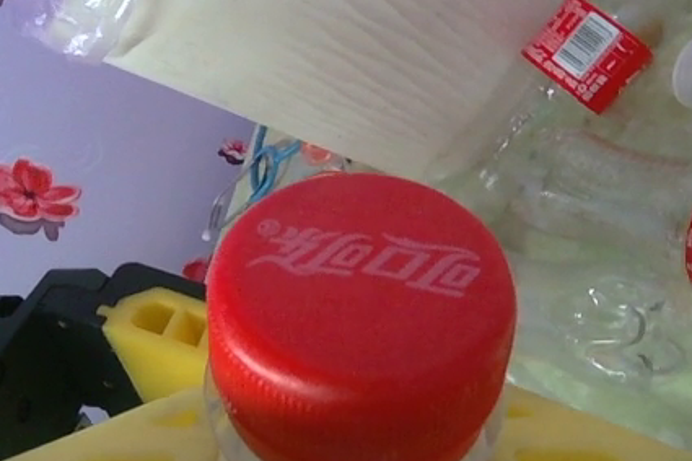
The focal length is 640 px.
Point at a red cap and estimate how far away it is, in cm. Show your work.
Position in the image: (360, 292)
Edge pixels: (209, 336), (512, 336)
Apparent span = 512 - 209 = 303 px
Actual span ~ 2.8 cm
Distance from the camera = focal length * actual span / apparent span = 640 * 2.8 / 303 = 5.9 cm
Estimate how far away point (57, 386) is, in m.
0.184
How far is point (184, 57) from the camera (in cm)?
36.5
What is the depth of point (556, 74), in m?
0.365
